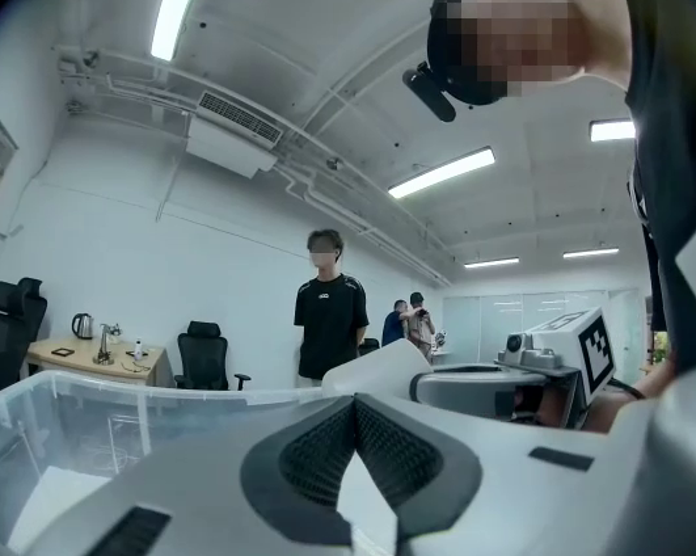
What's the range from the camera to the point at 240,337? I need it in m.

About 2.16m.

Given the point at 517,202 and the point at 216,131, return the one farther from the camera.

That's the point at 517,202.

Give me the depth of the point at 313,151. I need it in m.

Close to 2.51m.

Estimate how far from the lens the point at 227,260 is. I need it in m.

It's roughly 2.21m from the lens.

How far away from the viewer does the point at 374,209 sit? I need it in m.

Approximately 3.77m.

